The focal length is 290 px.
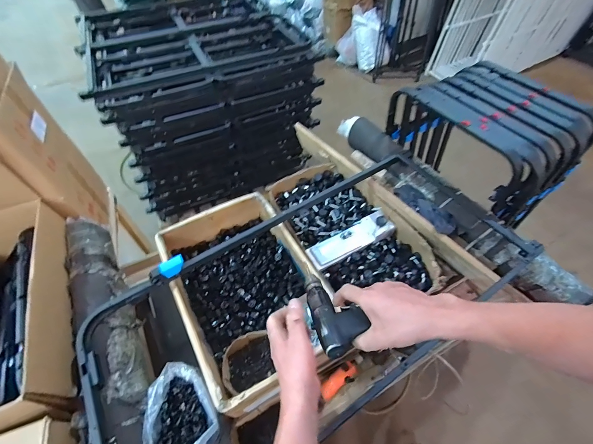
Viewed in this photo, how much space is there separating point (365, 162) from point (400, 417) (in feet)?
3.749

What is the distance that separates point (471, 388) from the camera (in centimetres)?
127.5

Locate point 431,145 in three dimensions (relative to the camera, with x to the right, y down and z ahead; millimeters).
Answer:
(619, -350, 1323)

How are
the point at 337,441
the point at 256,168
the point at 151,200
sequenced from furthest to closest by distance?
the point at 256,168
the point at 151,200
the point at 337,441

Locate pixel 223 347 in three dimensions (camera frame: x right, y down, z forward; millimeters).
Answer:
(-202, 346, 794)

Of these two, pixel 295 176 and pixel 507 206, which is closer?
pixel 507 206

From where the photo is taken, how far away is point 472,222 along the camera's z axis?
0.839 meters

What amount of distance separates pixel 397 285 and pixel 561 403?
4.391 ft

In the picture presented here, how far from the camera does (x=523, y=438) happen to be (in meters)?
1.222

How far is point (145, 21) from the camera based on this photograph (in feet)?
7.129

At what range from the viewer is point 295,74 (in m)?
1.730

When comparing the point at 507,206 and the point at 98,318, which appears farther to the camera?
the point at 507,206

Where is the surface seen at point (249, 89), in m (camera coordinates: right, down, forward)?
(-0.277, -0.788, 1.709)

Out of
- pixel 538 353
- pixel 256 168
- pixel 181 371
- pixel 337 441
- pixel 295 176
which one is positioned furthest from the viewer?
pixel 256 168

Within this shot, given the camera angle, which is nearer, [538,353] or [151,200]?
[538,353]

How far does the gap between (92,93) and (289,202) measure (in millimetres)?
910

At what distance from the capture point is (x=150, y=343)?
891mm

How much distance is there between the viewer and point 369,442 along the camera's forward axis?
127.3 centimetres

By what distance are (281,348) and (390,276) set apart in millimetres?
550

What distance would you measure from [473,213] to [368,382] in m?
0.567

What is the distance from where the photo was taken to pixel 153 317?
3.031ft

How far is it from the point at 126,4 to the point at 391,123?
2169mm

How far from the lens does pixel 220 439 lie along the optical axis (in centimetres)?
62.3
